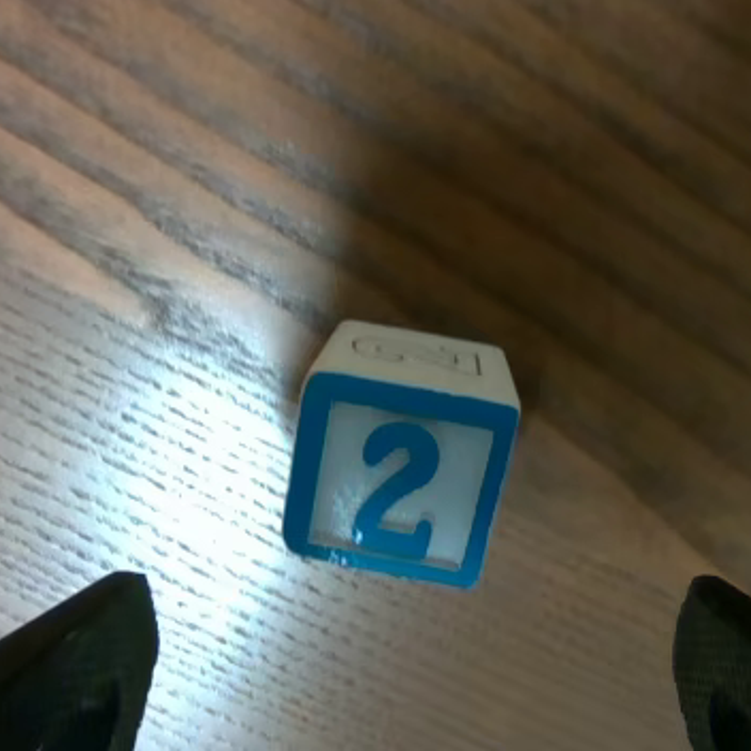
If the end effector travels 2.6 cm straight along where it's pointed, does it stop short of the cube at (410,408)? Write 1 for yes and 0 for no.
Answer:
0
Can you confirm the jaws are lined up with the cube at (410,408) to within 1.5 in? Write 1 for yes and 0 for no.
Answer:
1
